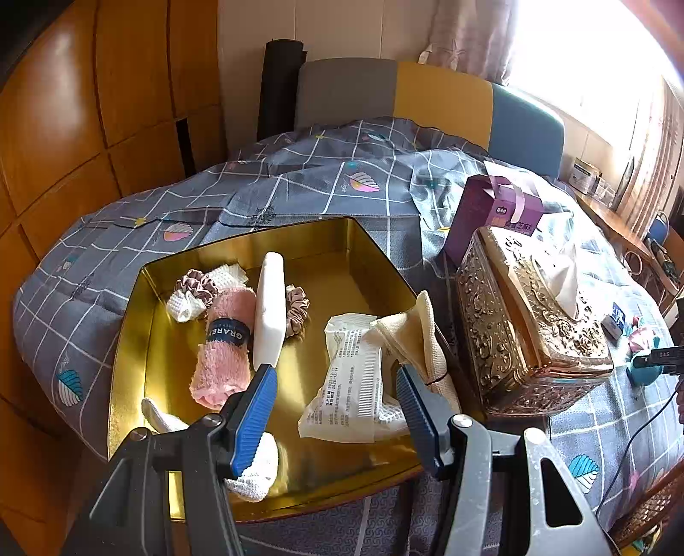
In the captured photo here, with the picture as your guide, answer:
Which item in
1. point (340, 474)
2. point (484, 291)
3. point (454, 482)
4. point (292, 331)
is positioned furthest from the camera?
point (292, 331)

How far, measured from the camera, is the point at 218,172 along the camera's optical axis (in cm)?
55.6

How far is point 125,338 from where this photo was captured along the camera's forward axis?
195mm

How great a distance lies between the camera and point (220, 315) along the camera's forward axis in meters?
0.218

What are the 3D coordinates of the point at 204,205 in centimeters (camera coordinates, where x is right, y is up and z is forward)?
(-25.5, 18.2, 44.5)

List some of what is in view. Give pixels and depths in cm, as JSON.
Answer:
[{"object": "white packet", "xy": [355, 385], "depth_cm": 17.6}, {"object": "cream cloth", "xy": [414, 329], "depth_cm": 19.6}, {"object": "gold tray", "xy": [299, 240], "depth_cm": 31.5}, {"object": "purple carton", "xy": [487, 214], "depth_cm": 25.3}, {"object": "rolled pink towel", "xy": [222, 347], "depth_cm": 19.4}, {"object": "ornate metal tissue box", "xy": [530, 325], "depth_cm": 14.2}]

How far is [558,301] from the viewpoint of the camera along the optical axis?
5.80 inches

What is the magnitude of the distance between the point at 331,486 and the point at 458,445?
142 millimetres

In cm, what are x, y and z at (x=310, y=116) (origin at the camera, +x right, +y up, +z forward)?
(-9.7, 69.8, 83.0)

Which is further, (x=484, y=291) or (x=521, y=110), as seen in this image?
(x=521, y=110)

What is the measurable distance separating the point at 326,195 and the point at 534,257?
0.373 metres

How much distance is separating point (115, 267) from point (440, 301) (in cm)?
50.6

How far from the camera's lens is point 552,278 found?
0.509 ft

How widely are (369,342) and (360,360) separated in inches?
0.65

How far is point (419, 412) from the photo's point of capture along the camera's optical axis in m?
0.083

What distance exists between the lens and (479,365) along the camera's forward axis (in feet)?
0.619

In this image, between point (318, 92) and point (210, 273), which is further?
point (318, 92)

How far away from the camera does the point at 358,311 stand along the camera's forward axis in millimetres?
279
